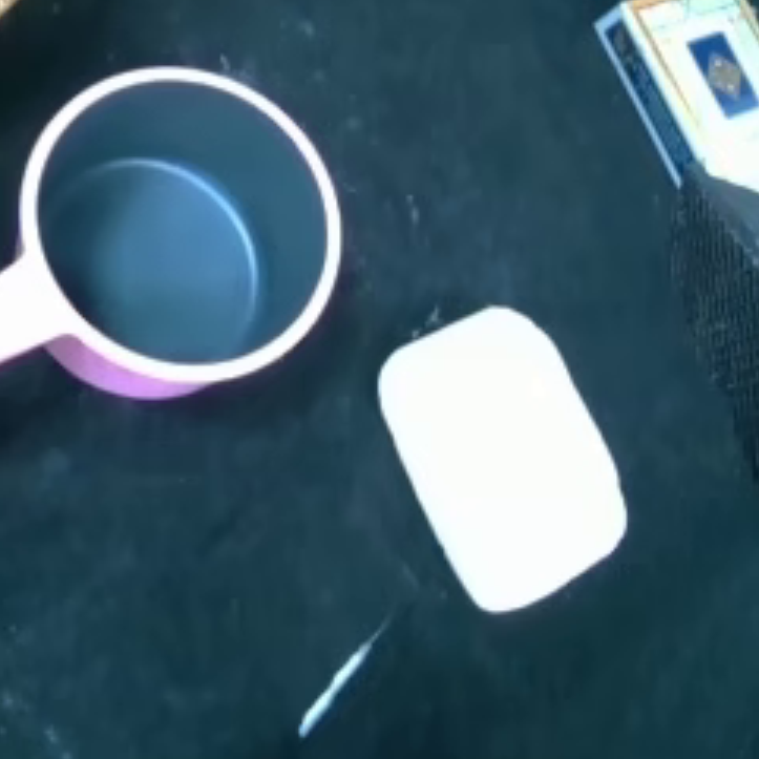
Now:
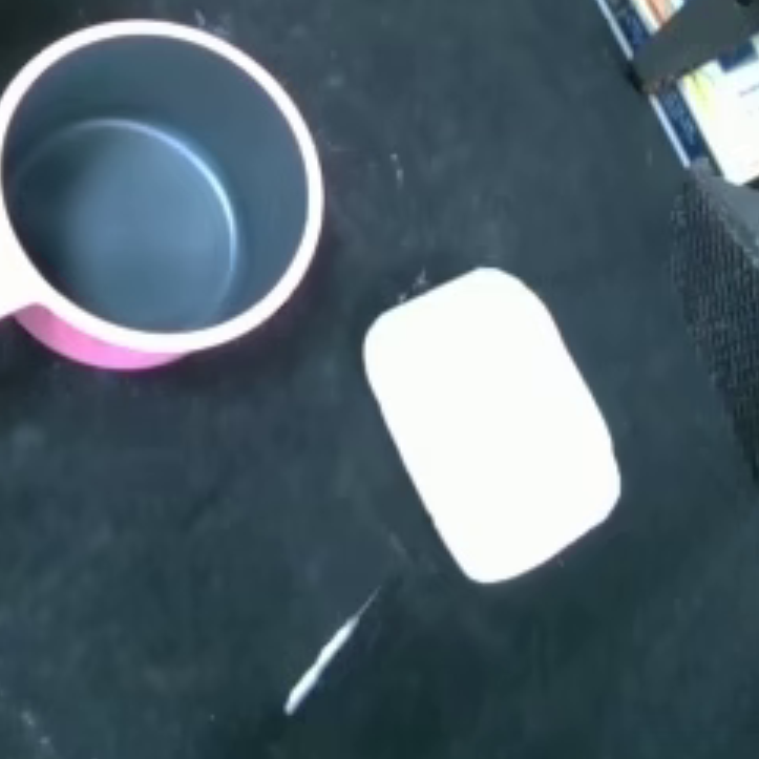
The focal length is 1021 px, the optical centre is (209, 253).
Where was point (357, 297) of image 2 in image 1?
[373, 334]
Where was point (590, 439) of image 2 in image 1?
[597, 473]
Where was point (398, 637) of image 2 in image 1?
[409, 664]
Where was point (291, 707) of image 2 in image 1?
[304, 729]
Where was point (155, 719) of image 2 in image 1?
[173, 738]
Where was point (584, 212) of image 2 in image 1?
[592, 254]
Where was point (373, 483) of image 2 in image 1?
[386, 513]
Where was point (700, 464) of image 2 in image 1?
[705, 501]
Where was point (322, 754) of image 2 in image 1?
out of view
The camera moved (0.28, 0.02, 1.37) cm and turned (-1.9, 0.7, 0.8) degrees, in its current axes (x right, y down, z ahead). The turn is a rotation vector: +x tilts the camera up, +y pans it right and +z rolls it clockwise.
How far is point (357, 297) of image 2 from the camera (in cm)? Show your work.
Match in image 1: (373, 334)
Lens distortion: small
Without the rotation = (373, 334) rotated by (1.9, -0.7, -0.8) degrees = (361, 298)
Shift in x = 361 − 357 = 4 px, too small to triangulate
Estimated depth ≈ 31.7 cm
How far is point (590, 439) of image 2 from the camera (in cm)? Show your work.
Match in image 1: (597, 473)
Lens distortion: small
Without the rotation = (597, 473) rotated by (1.9, -0.7, -0.8) degrees = (583, 432)
Shift in x = 583 − 590 = -7 px, too small to triangulate
Estimated depth ≈ 30.5 cm
